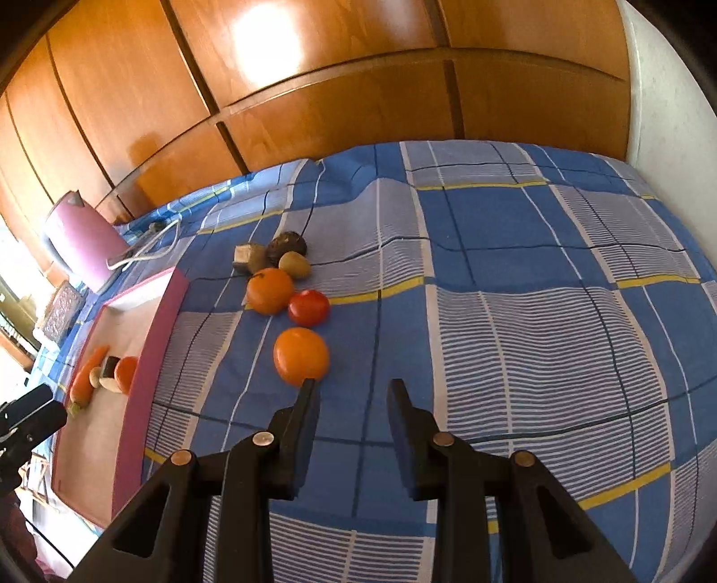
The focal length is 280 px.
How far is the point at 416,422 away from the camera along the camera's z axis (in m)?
0.09

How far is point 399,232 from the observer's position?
0.22 metres

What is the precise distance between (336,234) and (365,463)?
0.22 metres

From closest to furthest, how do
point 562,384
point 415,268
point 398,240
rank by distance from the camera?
1. point 562,384
2. point 415,268
3. point 398,240

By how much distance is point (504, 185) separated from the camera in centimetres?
25.7

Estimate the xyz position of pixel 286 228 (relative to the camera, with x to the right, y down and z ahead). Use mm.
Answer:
(-79, -99, 312)

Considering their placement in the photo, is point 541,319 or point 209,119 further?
point 209,119

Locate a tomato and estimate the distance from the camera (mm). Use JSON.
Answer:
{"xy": [308, 306], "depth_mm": 197}

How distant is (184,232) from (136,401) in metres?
0.33

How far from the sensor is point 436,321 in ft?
0.56

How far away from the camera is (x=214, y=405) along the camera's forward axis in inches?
7.10

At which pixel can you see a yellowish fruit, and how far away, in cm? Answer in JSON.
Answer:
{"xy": [294, 264], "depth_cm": 23.5}

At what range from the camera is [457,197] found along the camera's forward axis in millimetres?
262

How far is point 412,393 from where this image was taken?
0.15m

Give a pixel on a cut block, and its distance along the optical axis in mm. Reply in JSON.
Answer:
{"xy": [244, 256], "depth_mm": 255}

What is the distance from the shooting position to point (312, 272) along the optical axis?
0.25 m

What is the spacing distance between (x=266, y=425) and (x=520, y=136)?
52.6cm

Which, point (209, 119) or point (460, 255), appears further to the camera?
point (209, 119)

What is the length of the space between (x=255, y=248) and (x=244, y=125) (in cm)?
30.0

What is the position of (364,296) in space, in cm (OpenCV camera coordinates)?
(1.0, -1.2, 21.1)
